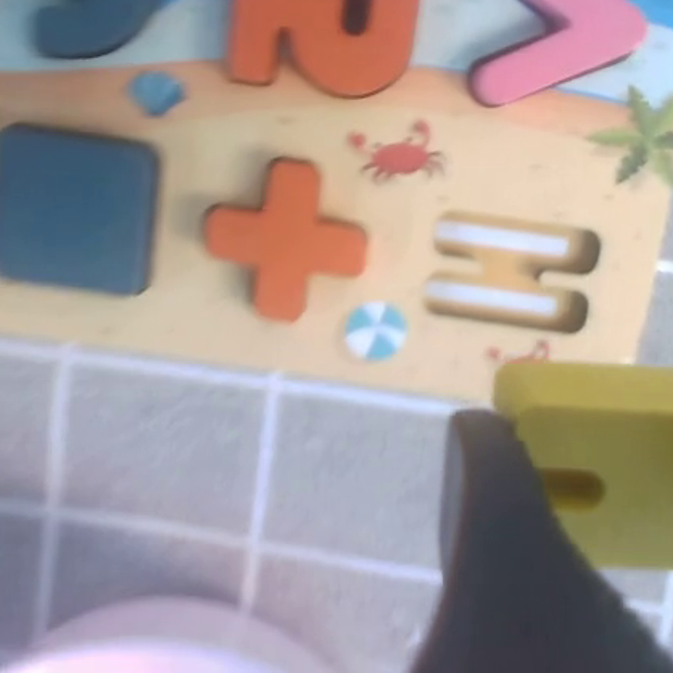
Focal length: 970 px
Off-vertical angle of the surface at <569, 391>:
1 degree
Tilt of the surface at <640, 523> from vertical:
83 degrees
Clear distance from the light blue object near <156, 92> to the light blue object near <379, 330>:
5.9 cm
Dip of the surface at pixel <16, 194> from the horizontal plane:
1 degree
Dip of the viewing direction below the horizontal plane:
75 degrees
